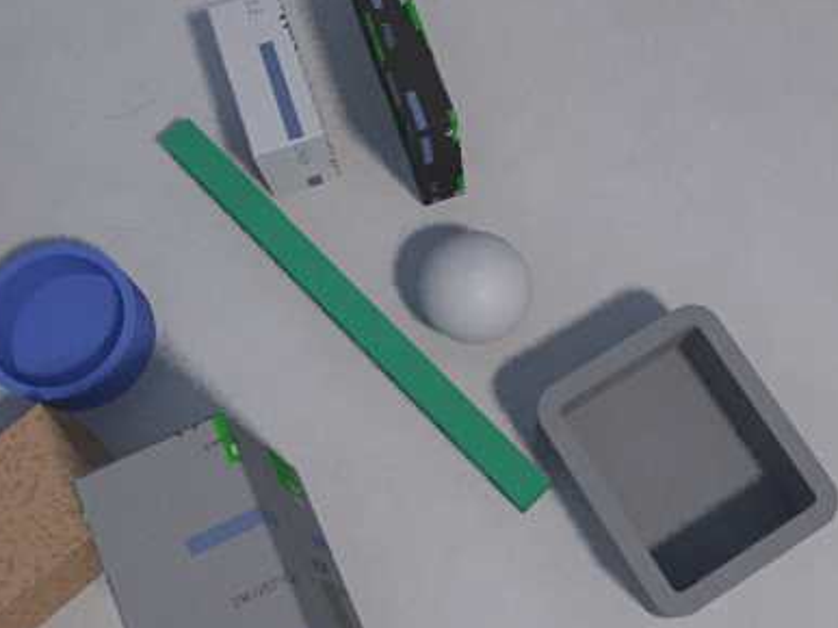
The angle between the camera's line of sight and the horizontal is 74 degrees.
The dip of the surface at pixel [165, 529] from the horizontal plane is 0 degrees.
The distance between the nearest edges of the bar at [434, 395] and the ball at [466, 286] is 9 millimetres.
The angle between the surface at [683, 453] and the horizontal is 0 degrees.
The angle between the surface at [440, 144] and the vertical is 0 degrees.
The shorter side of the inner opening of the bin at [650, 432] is 55 millimetres.
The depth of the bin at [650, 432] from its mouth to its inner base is 29 millimetres.
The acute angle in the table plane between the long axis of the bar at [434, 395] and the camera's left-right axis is 47 degrees.
